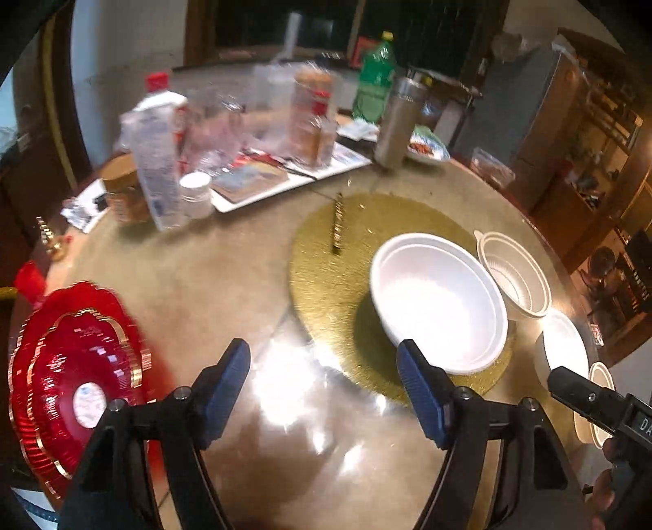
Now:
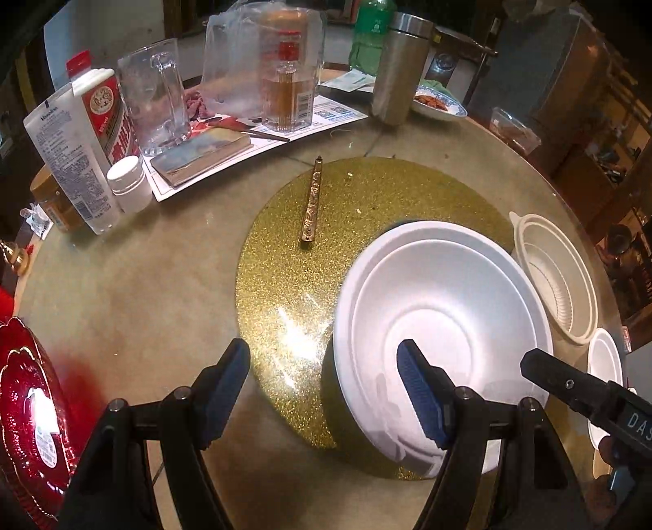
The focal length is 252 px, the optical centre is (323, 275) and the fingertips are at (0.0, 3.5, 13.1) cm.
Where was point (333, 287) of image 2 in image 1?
[357, 277]
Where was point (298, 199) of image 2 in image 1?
[327, 220]
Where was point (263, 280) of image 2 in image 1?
[307, 271]
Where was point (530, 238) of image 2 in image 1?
[493, 250]
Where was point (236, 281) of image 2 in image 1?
[289, 271]
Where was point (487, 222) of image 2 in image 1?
[461, 239]
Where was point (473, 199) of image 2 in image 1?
[452, 226]
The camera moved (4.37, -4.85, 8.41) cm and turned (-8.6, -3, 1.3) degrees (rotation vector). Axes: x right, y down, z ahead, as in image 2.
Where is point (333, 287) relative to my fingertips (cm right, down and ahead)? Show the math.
Same point in image 1: (357, 277)
Lens distortion: small
Without the rotation = (357, 277) rotated by (8.6, 3, -1.3) degrees = (371, 238)
Shift in y = 238 - 287 = -49 px
Pixels from centre = 238 - 275 = -37 px
Depth = (focal length * move down - pixels from centre * move ahead) / shift = (252 * (-4.85) - (-37) * 8.41) / (-49) = (-1222.2 - (-311.17)) / (-49) = -911.03 / (-49) = 18.6 cm
Right of the camera = (x - centre x) * depth / focal length = (333 - 323) * 18.6 / 252 = 0.7 cm
Down from the camera = (y - centre y) * depth / focal length = (287 - 275) * 18.6 / 252 = 0.9 cm
From the fingertips = (right, down, depth) - fingertips = (0.7, 0.9, 18.6) - (0.0, 3.5, 13.1) = (0.7, -2.6, 5.5) cm
If I closed now, would that point be between the fingertips? no
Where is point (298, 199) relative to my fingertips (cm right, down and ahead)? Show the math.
Same point in image 1: (327, 220)
Lens distortion: small
Without the rotation = (327, 220) rotated by (8.6, 3, -1.3) degrees = (339, 178)
Shift in x = 339 - 298 = 41 px
Pixels from centre = 339 - 323 = 16 px
Depth = (focal length * move right - pixels from centre * move ahead) / shift = (252 * 4.37 - 16 * 8.41) / 41 = (1101.24 - 134.56) / 41 = 966.68 / 41 = 23.6 cm
Right of the camera ≈ -2.4 cm
Down from the camera ≈ -7.4 cm
From the fingertips = (right, down, depth) - fingertips = (-2.4, -7.4, 23.6) - (0.0, 3.5, 13.1) = (-2.4, -10.9, 10.5) cm
If I closed now, would that point be between the fingertips? no
